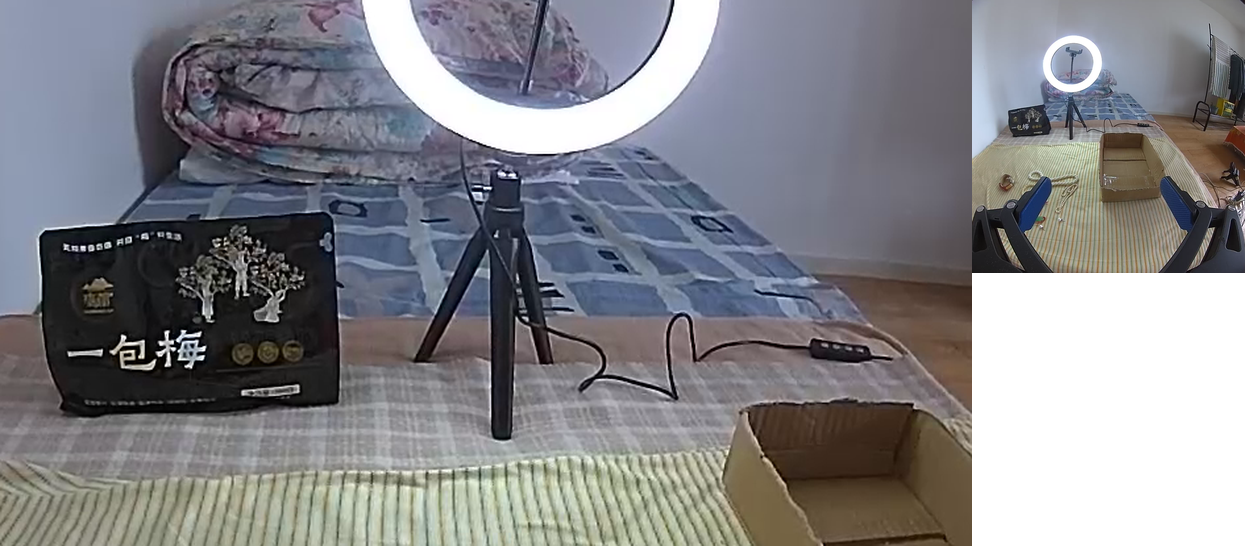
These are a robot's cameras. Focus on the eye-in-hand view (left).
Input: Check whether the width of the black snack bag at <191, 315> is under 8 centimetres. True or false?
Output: false
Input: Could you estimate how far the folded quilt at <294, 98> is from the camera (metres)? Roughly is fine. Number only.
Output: 1.25
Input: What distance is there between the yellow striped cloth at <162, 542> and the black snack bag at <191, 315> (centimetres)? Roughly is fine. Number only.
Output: 20
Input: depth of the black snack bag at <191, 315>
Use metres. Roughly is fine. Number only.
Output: 0.61
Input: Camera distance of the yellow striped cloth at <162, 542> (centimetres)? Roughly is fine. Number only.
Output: 48
